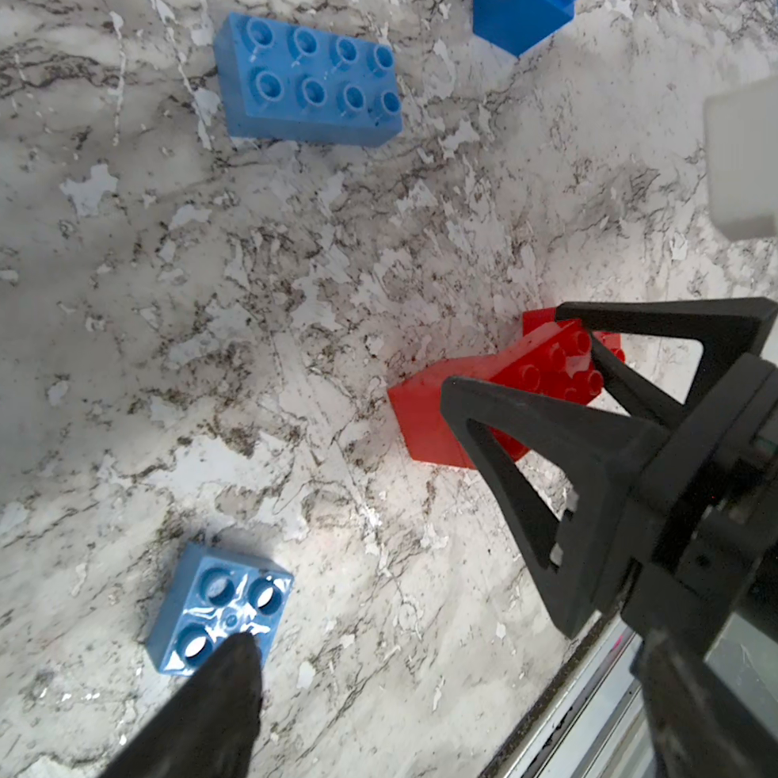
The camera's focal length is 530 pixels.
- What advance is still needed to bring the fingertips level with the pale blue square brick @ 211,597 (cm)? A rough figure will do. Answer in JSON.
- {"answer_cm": 5}
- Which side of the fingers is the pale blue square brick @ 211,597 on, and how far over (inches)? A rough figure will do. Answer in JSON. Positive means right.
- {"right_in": -3}
